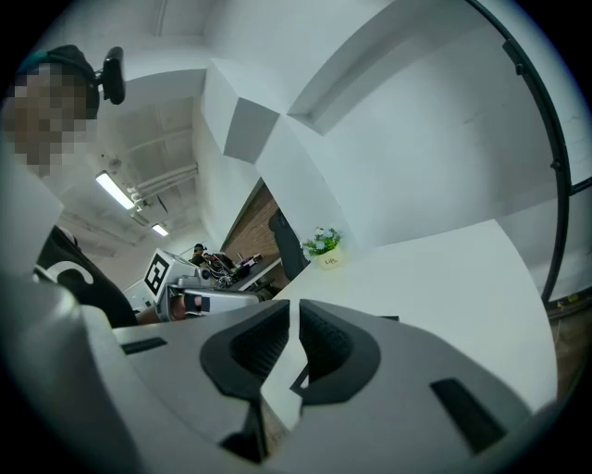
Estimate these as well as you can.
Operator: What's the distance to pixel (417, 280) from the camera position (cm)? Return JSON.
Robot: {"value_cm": 26.8}
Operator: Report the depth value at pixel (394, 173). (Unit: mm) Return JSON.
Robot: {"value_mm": 499}
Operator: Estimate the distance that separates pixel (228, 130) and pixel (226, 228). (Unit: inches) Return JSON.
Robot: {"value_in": 85.3}
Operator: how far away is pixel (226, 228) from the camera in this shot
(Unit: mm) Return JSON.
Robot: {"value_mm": 2499}
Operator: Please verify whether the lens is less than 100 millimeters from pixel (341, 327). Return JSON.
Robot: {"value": true}
